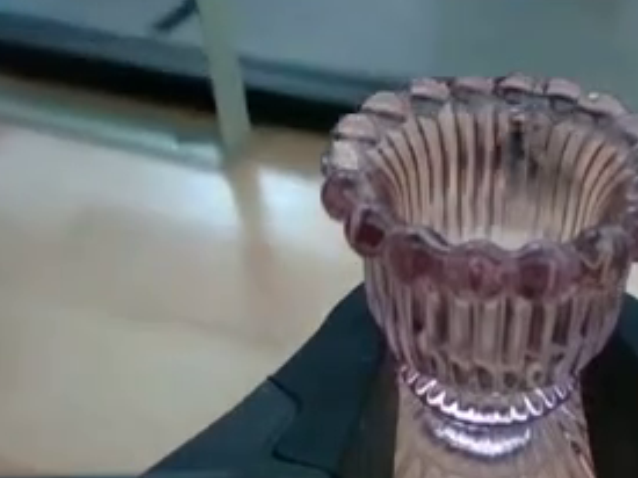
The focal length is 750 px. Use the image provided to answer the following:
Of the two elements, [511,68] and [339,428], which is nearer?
[339,428]

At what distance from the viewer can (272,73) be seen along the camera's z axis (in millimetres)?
284

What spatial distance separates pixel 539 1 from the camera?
209.1 centimetres

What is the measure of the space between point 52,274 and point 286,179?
8.0 cm

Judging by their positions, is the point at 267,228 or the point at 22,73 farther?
the point at 22,73

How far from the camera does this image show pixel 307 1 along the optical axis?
2233 millimetres

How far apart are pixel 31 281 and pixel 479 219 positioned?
179mm

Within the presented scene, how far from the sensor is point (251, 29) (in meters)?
2.146

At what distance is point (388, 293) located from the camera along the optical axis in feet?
0.289

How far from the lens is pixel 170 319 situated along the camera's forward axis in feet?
0.741

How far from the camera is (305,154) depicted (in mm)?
274

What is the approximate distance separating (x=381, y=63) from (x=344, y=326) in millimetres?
1909

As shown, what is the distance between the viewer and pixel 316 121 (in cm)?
27.4

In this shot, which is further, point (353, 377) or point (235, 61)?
point (235, 61)

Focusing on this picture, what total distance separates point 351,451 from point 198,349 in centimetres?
15.8

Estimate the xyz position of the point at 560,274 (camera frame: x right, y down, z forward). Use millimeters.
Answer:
(25, 4, 77)

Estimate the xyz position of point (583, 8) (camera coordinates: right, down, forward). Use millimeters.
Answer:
(758, -663, 2044)
